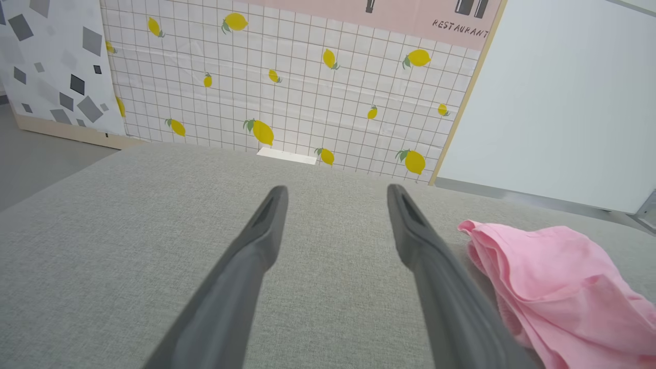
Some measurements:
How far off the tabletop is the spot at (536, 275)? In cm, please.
About 4.2 cm
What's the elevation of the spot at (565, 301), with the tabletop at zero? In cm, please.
About 4.6 cm
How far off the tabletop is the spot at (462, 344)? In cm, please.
About 14.9 cm
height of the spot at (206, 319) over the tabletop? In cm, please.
About 14.1 cm
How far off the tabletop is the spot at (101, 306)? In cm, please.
About 0.0 cm
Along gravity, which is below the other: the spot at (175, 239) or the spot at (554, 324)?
The spot at (175, 239)
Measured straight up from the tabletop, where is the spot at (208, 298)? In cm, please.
About 14.1 cm
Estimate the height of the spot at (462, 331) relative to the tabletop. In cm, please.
About 15.0 cm
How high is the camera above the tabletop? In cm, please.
About 20.1 cm
